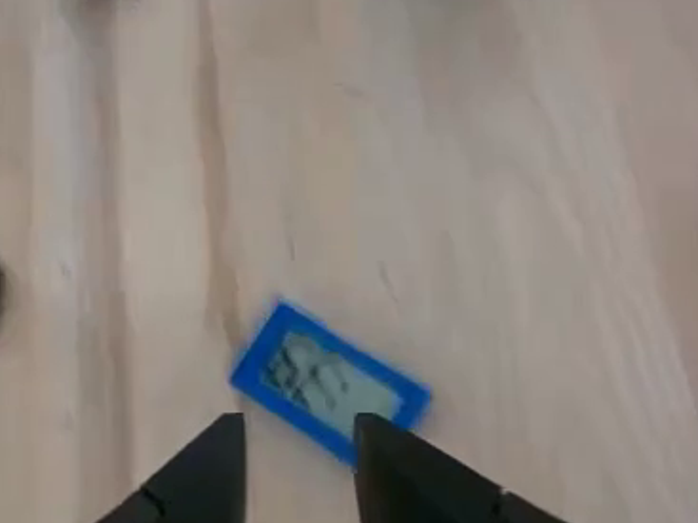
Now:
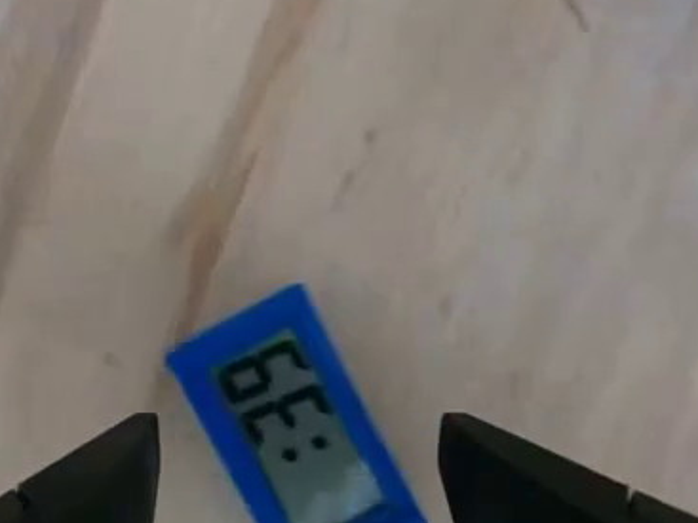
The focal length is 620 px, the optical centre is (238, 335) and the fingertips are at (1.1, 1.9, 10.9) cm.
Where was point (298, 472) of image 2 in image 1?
[339, 411]
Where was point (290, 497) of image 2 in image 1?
[341, 426]
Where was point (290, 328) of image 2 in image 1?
[290, 330]
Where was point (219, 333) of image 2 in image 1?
[252, 353]
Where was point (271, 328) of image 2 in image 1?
[280, 336]
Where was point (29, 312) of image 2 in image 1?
[150, 405]
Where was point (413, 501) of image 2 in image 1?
[410, 380]
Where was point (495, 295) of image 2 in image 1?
[407, 251]
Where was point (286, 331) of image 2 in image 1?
[289, 333]
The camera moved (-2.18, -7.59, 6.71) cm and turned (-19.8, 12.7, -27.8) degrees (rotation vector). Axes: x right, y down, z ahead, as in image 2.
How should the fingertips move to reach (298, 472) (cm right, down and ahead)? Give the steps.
Match in image 1: (339, 411)
Lens distortion: small
With the camera's turn undone = (339, 411) rotated by (19.8, -12.7, 27.8) degrees = (210, 207)
Disparity in y = 207 - 472 = -265 px
Pixels from centre = 207 - 335 = -128 px
Depth = (focal length · move down - pixels from centre · move ahead) / disparity = (620 · (-7.59) - (-128) · 6.71) / (-265) = (-4705.8 - (-858.88)) / (-265) = -3846.92 / (-265) = 14.5 cm
Right of the camera = (x - centre x) · depth / focal length = (298 - 238) · 14.5 / 620 = 1.4 cm
Down from the camera = (y - centre y) · depth / focal length = (472 - 335) · 14.5 / 620 = 3.2 cm
Offset = (right, down, depth) - fingertips = (1.4, 3.2, 14.5) - (1.1, 1.9, 10.9) = (0.3, 1.3, 3.6) cm
Is that point where the fingertips would close? no
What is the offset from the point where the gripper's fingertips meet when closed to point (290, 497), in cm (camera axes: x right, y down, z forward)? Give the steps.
Match in image 1: (341, 426)
Lens distortion: small
With the camera's turn undone = (341, 426) rotated by (19.8, -12.7, 27.8) degrees = (204, 222)
Disparity in y = 222 - 497 = -275 px
Pixels from centre = 222 - 335 = -113 px
Depth = (focal length · move down - pixels from centre · move ahead) / disparity = (620 · (-7.59) - (-113) · 6.71) / (-275) = (-4705.8 - (-758.23)) / (-275) = -3947.57 / (-275) = 14.4 cm
Right of the camera = (x - centre x) · depth / focal length = (290 - 238) · 14.4 / 620 = 1.2 cm
Down from the camera = (y - centre y) · depth / focal length = (497 - 335) · 14.4 / 620 = 3.8 cm
Offset = (right, down, depth) - fingertips = (1.2, 3.8, 14.4) - (1.1, 1.9, 10.9) = (0.1, 1.9, 3.5) cm
Is that point where the fingertips would close? no
